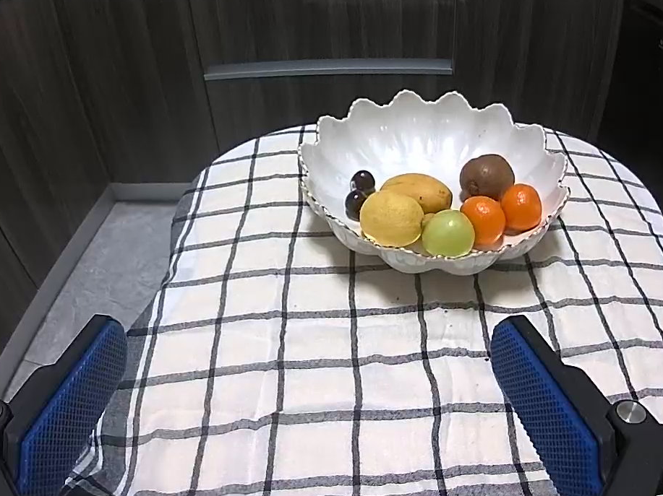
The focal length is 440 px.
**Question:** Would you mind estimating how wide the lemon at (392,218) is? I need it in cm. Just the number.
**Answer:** 6.0

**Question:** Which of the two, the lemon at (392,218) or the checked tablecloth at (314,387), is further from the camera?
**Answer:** lemon

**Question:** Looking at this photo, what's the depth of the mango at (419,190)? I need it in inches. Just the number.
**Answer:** 17.3

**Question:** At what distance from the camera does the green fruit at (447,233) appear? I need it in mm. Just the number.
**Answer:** 385

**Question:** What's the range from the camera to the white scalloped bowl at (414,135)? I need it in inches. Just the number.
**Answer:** 21.7

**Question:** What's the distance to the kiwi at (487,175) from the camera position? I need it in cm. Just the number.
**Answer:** 43.5

